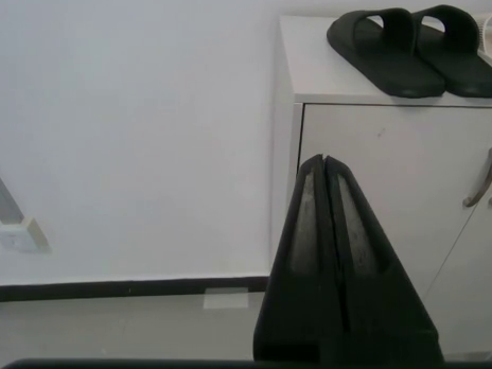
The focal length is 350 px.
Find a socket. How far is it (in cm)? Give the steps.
Location: (22, 238)
Edge pixels: (2, 244), (41, 231)
Apparent size = √((41 - 2)² + (244 - 231)²) = 41 px
Physical size ≈ 7.3 cm
Distance = focal length × physical size / apparent size = 350 × 7.3 / 41 = 62.3 cm
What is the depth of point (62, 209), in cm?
60.3
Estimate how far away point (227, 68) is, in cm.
48.3
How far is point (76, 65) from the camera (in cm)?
46.4
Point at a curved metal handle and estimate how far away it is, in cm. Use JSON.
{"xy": [472, 199], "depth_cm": 34.5}
